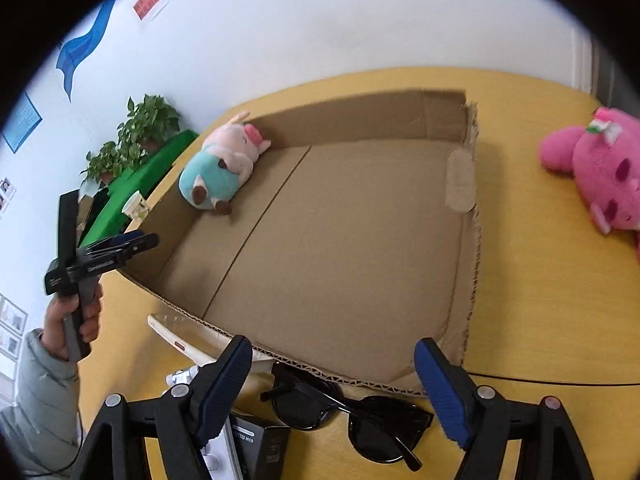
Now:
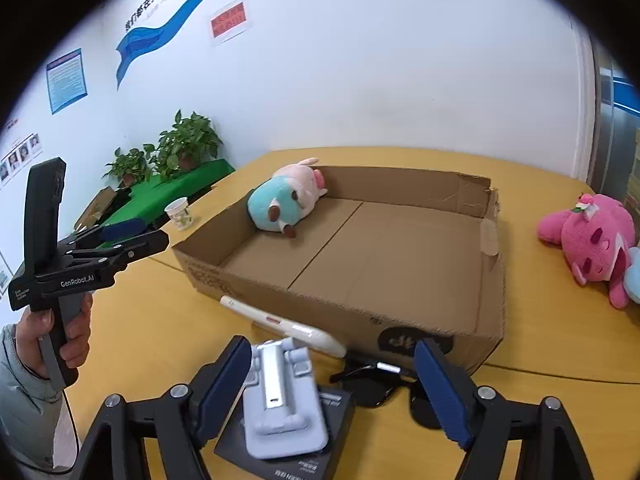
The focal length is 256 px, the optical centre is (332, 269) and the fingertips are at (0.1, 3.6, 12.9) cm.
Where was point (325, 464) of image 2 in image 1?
out of view
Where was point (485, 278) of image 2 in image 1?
[464, 240]
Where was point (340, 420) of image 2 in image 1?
[256, 456]
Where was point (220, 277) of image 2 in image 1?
[157, 282]
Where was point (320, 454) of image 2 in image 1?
out of view
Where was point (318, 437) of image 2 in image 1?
[230, 479]
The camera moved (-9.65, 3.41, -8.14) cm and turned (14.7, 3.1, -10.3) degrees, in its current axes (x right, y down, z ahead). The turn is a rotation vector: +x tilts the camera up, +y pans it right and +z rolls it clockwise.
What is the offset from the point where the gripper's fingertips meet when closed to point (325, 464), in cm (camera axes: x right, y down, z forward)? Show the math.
Same point in image 1: out of view, so can't triangulate
Estimated depth ≈ 15.3 cm
Right of the camera ≈ -0.5 cm
Down from the camera ≈ 14.9 cm
Offset = (right, down, depth) − fingertips = (-0.5, 14.9, 15.3) − (0.1, 3.6, 12.9) = (-0.6, 11.3, 2.4) cm
Between the fingers? no
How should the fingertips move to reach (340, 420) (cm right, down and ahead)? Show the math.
Same point in image 1: (256, 456)
Lens distortion: too large to triangulate
Estimated depth ≈ 18.2 cm
Right of the camera ≈ 0.6 cm
Down from the camera ≈ 12.4 cm
Offset = (right, down, depth) − fingertips = (0.6, 12.4, 18.2) − (0.1, 3.6, 12.9) = (0.5, 8.8, 5.3) cm
Between the fingers? no
